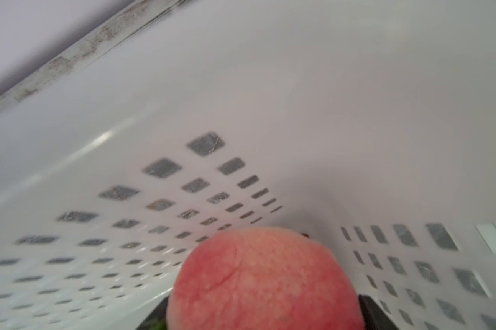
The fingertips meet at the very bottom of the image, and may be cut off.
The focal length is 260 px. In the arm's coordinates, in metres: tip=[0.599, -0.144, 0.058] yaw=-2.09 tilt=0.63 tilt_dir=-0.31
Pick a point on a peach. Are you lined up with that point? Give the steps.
Peach: pixel (266, 324)
Where the gripper would land if lowered straight down: (276, 284)
Offset right in the picture ≈ 0.004 m
Offset up in the picture ≈ 0.009 m (measured in the arm's xy plane; from this camera angle, the point appears below the landing spot)
Picture right, in the arm's axes = (cos(yaw), sin(yaw)) = (cos(-2.09), sin(-2.09)) = (-0.496, -0.868)
Picture up, in the arm's axes = (-sin(yaw), cos(yaw)) = (0.868, -0.496)
Move = offset right × picture right + offset up × picture up = 0.004 × (-0.496, -0.868) + 0.009 × (0.868, -0.496) = (0.006, -0.008) m
Target = tip + move = (0.599, -0.144) + (0.006, -0.008) = (0.605, -0.152) m
Distance to move = √(0.006² + (-0.008)²) = 0.010 m
Lined up (within 0.02 m)? 0.010 < 0.02, so yes
